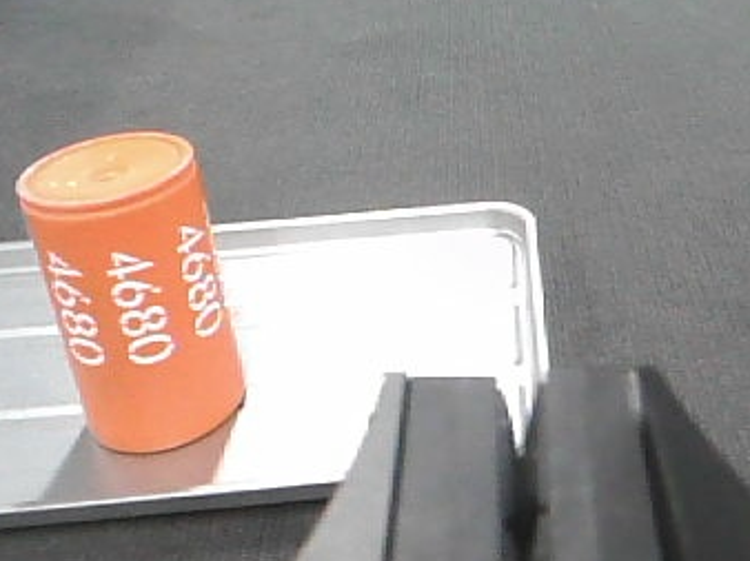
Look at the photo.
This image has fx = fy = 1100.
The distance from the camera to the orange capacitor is 0.287 meters.
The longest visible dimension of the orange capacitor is 0.091 meters.
